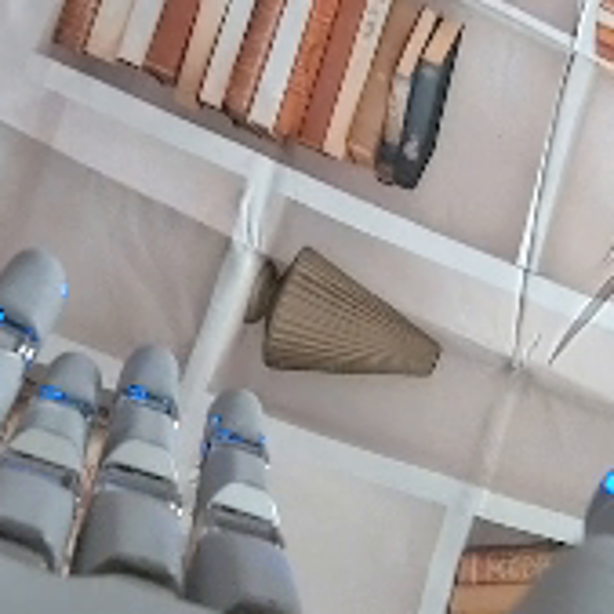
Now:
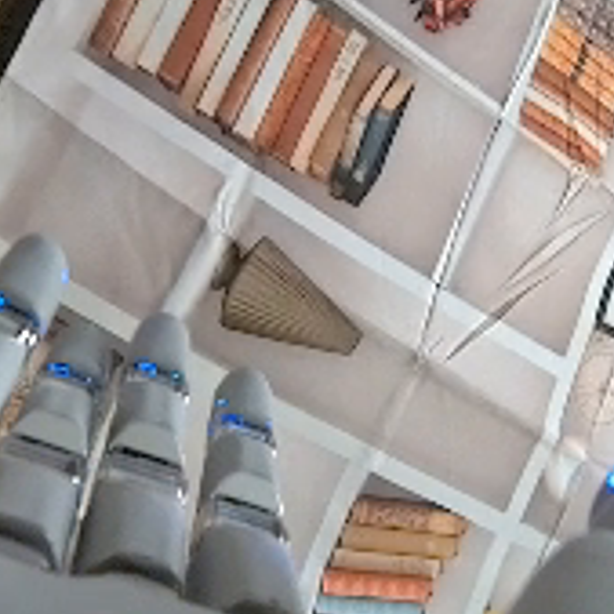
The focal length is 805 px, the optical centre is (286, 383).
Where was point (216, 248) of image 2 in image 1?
[246, 271]
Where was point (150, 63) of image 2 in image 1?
[134, 53]
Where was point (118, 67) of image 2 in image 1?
[94, 64]
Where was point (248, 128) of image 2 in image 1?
[267, 114]
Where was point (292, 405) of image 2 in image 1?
[362, 447]
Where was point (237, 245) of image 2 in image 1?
[273, 262]
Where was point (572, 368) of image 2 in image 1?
out of view
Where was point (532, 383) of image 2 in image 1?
out of view
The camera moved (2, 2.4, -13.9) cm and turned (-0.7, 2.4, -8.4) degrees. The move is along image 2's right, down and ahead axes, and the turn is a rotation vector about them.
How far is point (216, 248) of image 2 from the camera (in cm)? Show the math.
Same point in image 1: (246, 271)
Lens distortion: small, but non-square pixels can throw off triangulation
Depth ~ 65.1 cm
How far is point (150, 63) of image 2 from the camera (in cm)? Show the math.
Same point in image 1: (134, 53)
Lens distortion: small, but non-square pixels can throw off triangulation
Depth ~ 63.9 cm
